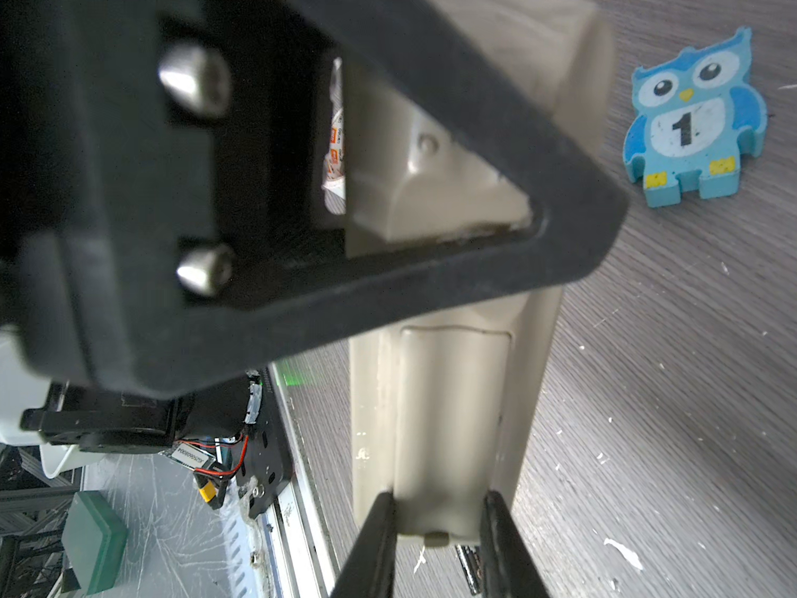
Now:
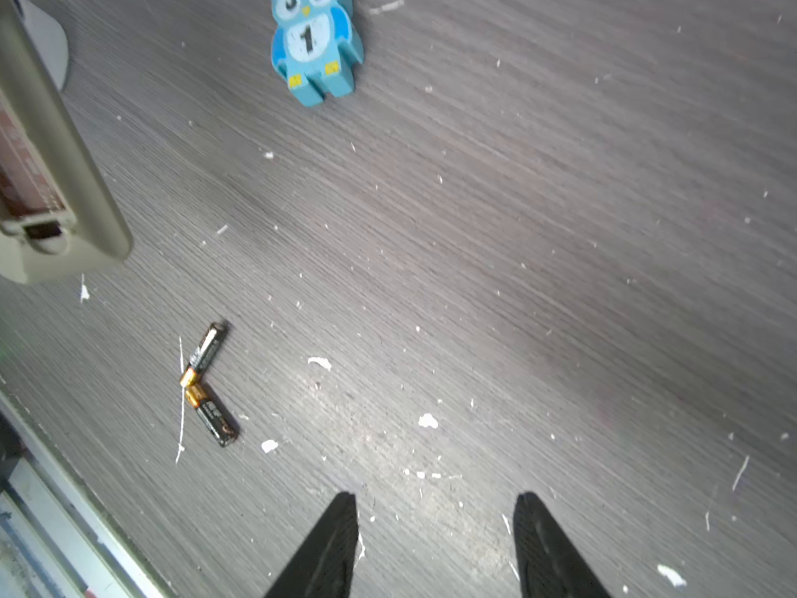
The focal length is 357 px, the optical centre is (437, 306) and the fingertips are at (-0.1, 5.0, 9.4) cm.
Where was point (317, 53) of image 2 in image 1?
[698, 146]
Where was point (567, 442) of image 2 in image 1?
out of view
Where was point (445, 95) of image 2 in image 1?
out of view
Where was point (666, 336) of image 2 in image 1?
out of view
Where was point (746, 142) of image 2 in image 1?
out of view
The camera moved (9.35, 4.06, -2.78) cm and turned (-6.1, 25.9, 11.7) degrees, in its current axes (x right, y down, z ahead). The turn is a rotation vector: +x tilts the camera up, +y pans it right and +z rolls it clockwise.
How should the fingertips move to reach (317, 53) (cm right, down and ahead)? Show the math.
Same point in image 1: (698, 146)
Lens distortion: small
Without the rotation = (698, 146) rotated by (6.1, -25.9, -11.7) degrees = (475, 101)
Shift in x = 475 - 317 = 158 px
Pixels from centre = 475 - 437 = 38 px
Depth = (focal length * move right - pixels from centre * move ahead) / shift = (357 * 9.35 - 38 * (-2.78)) / 158 = (3337.95 - (-105.64)) / 158 = 3443.59 / 158 = 21.8 cm
Right of the camera ~ -7.3 cm
Down from the camera ~ -14.5 cm
From the fingertips = (right, down, depth) - fingertips = (-7.3, -14.5, 21.8) - (-0.1, 5.0, 9.4) = (-7.2, -19.5, 12.4) cm
Between the fingers? no
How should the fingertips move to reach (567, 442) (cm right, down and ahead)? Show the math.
Same point in image 1: out of view, so can't triangulate
Depth ~ 18.6 cm
Right of the camera ~ 6.8 cm
Down from the camera ~ 6.7 cm
From the fingertips = (right, down, depth) - fingertips = (6.8, 6.7, 18.6) - (-0.1, 5.0, 9.4) = (6.9, 1.7, 9.2) cm
Between the fingers? no
